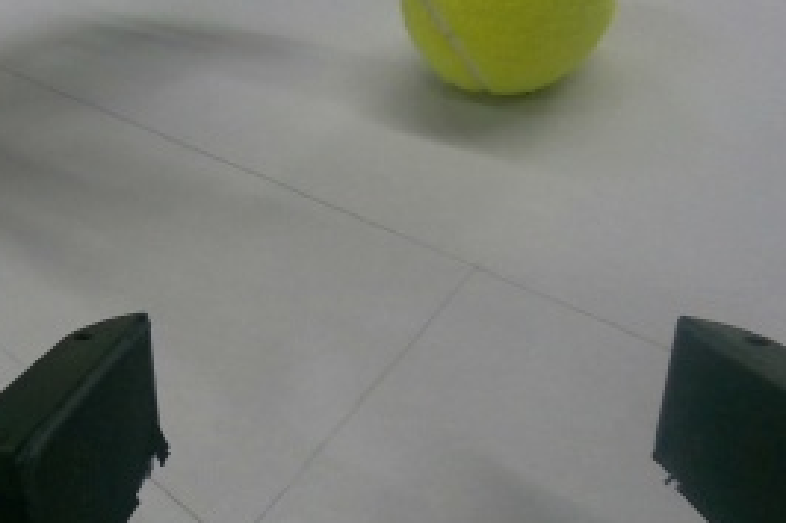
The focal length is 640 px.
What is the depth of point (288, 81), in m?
0.248
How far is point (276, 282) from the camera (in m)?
0.181
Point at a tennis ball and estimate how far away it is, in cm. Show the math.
Position in the image: (506, 22)
Edges: (409, 29), (604, 29)
Size in the image = 604 - 409 = 195 px
Actual size ≈ 5.7 cm
Depth = focal length · actual size / size in the image = 640 · 5.7 / 195 = 18.7 cm
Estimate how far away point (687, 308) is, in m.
0.152
